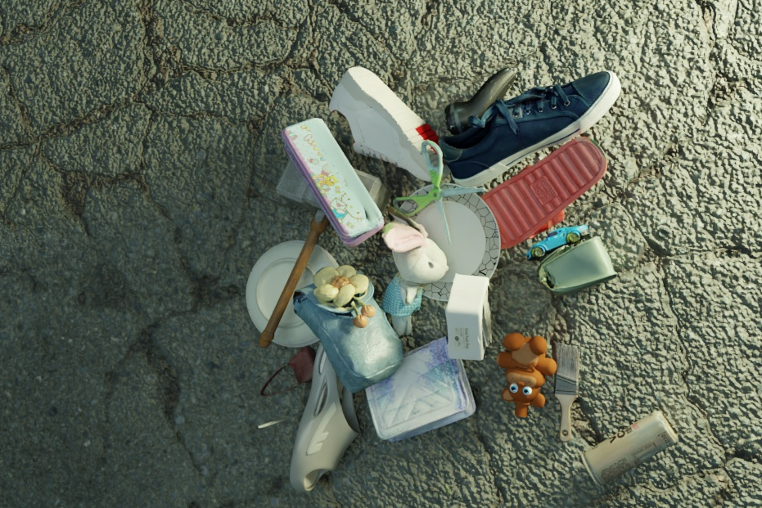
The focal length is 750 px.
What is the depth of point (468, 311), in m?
1.099
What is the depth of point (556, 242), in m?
1.148
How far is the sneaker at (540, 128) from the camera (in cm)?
113.7
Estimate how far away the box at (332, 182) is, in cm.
116.4
